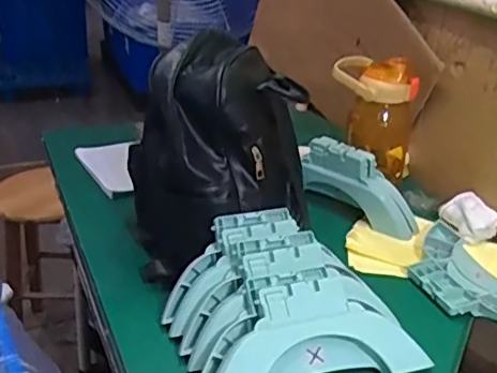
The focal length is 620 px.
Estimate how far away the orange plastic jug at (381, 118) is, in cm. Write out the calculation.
Opposite edges: (392, 57), (392, 182)
Physical span ≈ 20.2 cm
Apparent span = 182 − 57 = 125 px
Distance from the camera = focal length × physical span ÷ apparent span = 620 × 20.2 ÷ 125 = 100.2 cm
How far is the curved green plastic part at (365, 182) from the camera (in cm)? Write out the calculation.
Opposite edges: (301, 155), (417, 224)
Physical span ≈ 21.2 cm
Apparent span = √((417 − 301)² + (224 − 155)²) = 135 px
Distance from the camera = focal length × physical span ÷ apparent span = 620 × 21.2 ÷ 135 = 97.4 cm
